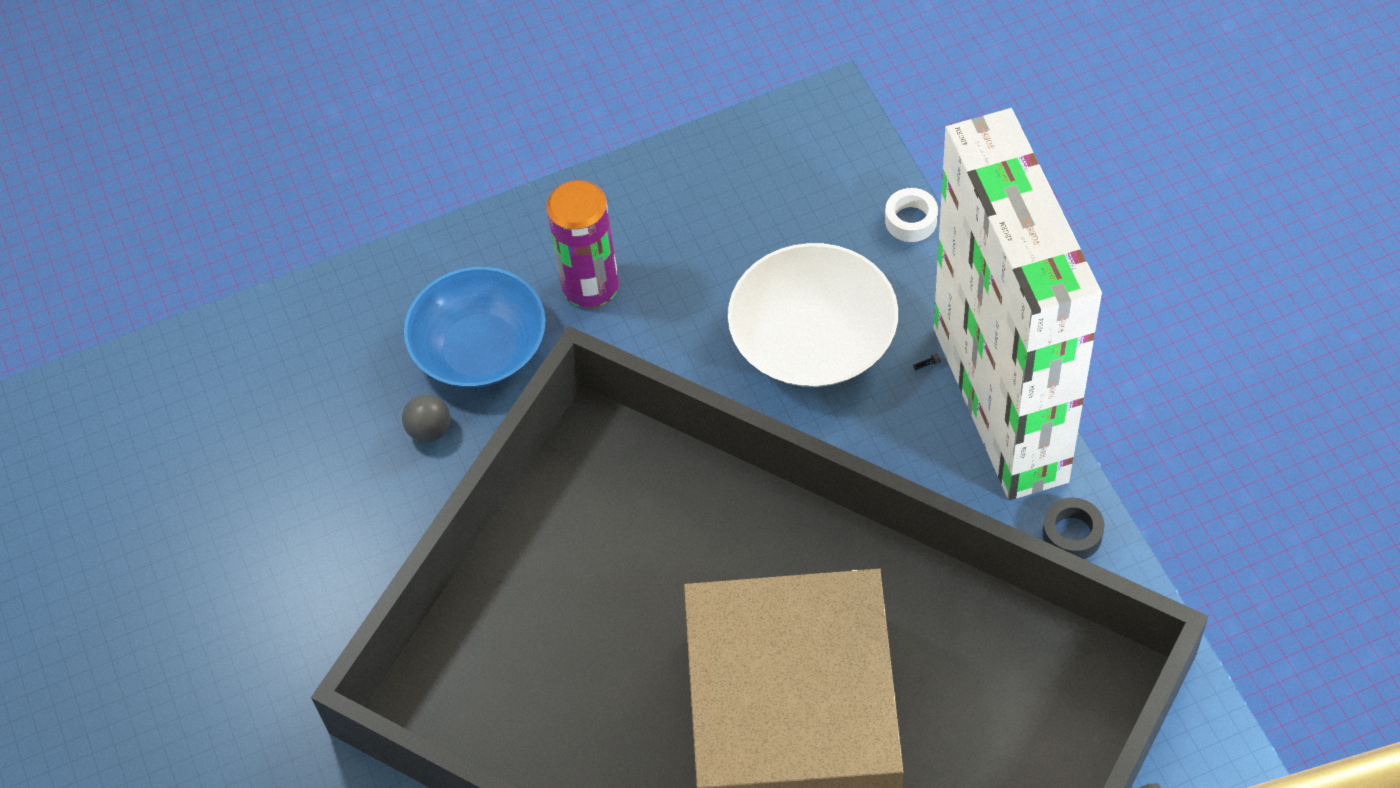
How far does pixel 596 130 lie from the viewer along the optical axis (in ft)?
10.787

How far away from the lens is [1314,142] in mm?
3205

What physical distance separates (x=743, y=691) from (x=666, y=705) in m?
0.115

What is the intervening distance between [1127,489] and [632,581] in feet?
3.863

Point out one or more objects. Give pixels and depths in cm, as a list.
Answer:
- can [583, 243]: 198.7 cm

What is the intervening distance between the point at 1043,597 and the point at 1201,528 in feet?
3.489

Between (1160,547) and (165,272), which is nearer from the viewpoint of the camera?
(1160,547)

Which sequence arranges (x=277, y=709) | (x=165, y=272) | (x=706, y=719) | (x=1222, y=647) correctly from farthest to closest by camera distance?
(x=165, y=272) > (x=1222, y=647) > (x=277, y=709) > (x=706, y=719)

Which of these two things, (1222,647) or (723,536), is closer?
(723,536)

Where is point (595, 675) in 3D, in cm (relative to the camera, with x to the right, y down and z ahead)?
(-8.7, 23.5, 188.5)

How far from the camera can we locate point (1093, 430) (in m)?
2.982

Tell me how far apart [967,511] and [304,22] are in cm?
188.4

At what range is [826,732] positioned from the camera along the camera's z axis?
175.2cm

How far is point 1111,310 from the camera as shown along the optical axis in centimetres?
307.7

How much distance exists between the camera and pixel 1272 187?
3168mm

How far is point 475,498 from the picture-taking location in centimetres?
191.5

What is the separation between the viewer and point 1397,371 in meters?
3.002

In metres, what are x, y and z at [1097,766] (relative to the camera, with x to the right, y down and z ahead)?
(0.320, 0.300, 1.819)
